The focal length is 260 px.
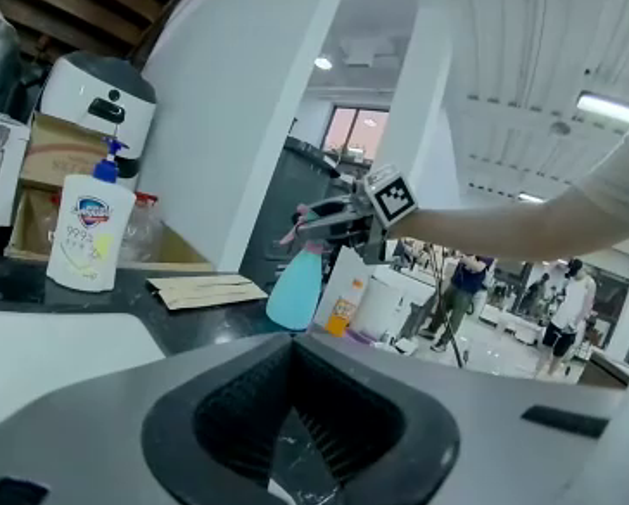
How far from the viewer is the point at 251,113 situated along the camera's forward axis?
30.71 inches

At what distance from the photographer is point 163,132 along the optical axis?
1.112 m

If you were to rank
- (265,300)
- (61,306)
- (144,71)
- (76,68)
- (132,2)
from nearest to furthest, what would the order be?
1. (61,306)
2. (265,300)
3. (76,68)
4. (132,2)
5. (144,71)

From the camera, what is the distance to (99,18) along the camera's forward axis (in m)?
0.960

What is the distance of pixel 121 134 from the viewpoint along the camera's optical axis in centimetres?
87.9

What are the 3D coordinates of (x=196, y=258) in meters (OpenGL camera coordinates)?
(-0.404, -0.028, -0.846)

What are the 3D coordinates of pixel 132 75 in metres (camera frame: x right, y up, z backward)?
(-0.789, 0.757, -0.810)

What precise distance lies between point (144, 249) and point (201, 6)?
1.633 metres

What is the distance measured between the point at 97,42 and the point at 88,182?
2143 millimetres

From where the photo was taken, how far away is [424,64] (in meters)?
1.282

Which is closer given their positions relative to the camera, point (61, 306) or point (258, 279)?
point (61, 306)

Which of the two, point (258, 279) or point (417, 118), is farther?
point (417, 118)

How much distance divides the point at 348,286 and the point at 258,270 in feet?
1.688

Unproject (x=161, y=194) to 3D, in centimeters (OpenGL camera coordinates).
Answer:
(-68.6, 24.8, -103.4)

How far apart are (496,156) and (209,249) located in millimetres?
4536

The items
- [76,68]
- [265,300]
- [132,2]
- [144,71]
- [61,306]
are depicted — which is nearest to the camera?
[61,306]

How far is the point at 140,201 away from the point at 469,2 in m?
2.431

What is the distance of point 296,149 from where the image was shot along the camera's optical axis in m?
1.080

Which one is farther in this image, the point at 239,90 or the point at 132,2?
the point at 132,2

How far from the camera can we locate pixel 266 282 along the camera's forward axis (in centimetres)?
124.7

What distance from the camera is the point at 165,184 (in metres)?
1.030

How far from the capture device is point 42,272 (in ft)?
0.773

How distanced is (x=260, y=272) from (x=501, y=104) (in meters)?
3.099
